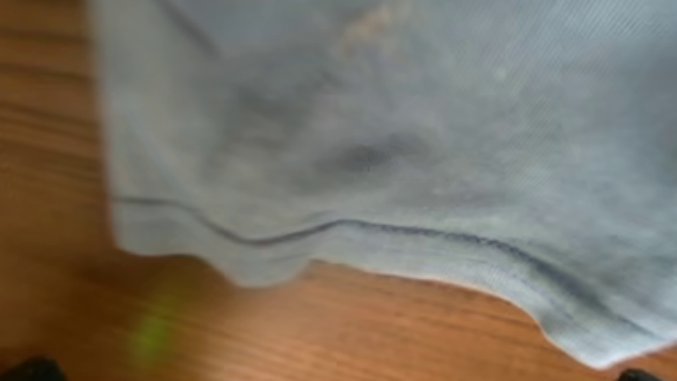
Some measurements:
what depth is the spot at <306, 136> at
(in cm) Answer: 12.1 cm
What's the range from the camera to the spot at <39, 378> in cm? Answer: 8.7 cm
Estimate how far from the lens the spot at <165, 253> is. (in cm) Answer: 15.1 cm
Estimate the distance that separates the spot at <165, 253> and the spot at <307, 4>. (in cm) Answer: 8.1 cm
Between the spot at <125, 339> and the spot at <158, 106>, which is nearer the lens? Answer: the spot at <158, 106>
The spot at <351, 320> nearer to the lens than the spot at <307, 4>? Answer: no
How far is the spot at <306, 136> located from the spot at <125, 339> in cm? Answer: 10.6 cm
